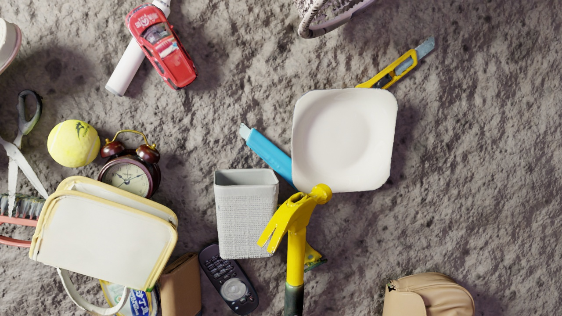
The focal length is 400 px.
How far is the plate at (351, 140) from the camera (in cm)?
61.4
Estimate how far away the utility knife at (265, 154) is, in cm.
62.3
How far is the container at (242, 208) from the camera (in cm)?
59.5
